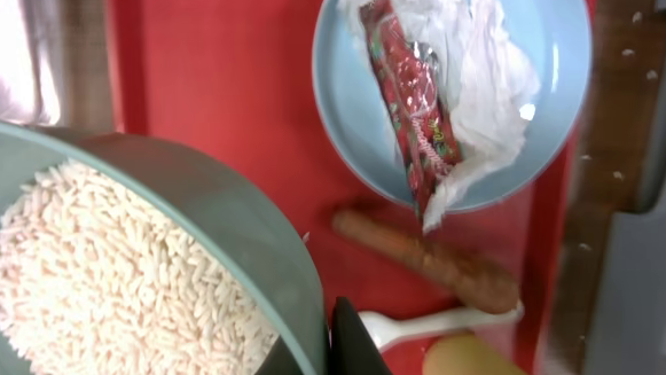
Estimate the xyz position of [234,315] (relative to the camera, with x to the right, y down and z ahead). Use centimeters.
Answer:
(-2.8, 3.6, 10.5)

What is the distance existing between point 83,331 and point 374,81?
197 mm

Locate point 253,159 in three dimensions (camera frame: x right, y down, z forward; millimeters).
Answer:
(-50, -18, 236)

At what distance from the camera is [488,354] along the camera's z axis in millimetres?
265

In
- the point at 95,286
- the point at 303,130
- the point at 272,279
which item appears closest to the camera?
the point at 272,279

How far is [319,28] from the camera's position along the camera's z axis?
210 millimetres

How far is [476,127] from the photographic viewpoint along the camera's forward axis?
236mm

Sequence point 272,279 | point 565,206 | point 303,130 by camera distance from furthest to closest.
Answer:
point 565,206 → point 303,130 → point 272,279

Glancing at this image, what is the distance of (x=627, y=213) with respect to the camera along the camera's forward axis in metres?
0.294

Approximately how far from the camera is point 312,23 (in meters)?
0.227

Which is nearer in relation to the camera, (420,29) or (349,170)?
(420,29)

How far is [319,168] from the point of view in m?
0.245

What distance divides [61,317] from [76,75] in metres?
0.163

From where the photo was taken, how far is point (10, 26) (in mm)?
198

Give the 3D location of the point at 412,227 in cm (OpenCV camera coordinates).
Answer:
(5.5, 2.8, 26.2)

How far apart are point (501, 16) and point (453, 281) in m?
0.174

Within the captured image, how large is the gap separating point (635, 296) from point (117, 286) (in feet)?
1.156

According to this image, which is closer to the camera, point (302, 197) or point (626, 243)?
point (302, 197)

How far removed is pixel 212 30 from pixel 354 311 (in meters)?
0.197

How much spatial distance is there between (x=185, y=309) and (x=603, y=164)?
0.310m

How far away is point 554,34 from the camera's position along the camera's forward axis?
0.240 metres

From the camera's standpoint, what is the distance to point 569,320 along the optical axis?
30.7cm
